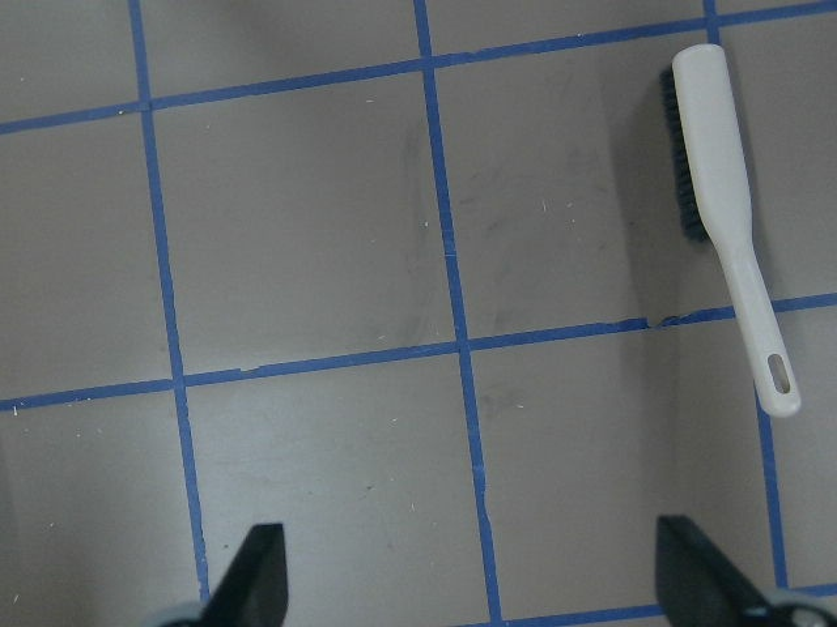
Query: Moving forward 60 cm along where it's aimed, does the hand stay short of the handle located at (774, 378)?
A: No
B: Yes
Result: A
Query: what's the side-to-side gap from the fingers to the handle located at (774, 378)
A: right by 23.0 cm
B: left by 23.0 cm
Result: A
